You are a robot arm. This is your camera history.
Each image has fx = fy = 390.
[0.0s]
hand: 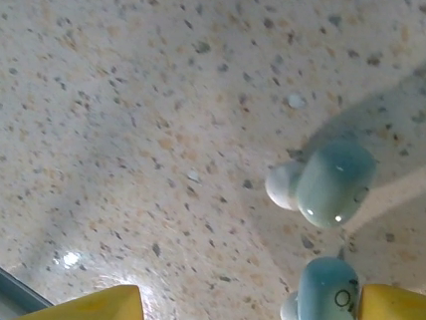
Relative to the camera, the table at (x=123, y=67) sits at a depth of 12.5 cm.
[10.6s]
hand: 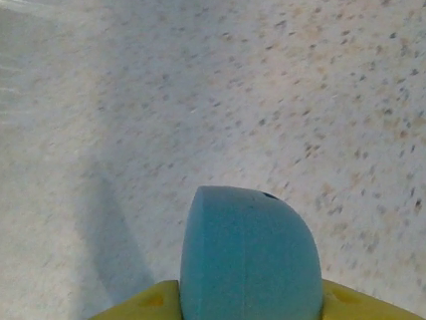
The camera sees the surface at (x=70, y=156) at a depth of 33.7 cm.
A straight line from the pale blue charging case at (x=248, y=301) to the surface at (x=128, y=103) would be 21.3 cm long.
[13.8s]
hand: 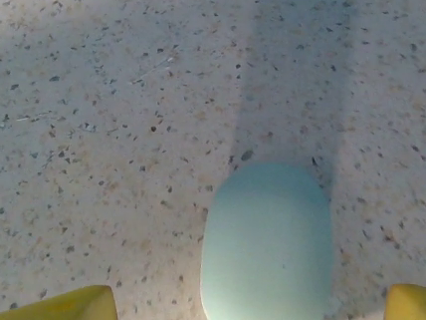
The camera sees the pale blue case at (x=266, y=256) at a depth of 11.9 cm.
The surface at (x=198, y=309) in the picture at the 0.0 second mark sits 13.8 cm from the camera.
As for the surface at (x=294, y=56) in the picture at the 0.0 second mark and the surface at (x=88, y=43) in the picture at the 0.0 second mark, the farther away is the surface at (x=88, y=43) in the picture at the 0.0 second mark.
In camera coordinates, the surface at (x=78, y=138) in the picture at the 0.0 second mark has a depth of 14.7 cm.
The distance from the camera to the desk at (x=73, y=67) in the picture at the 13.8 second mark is 18.3 cm.
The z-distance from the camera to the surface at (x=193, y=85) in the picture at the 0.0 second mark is 11.2 cm.
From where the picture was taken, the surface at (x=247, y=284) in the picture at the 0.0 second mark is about 12.2 cm away.
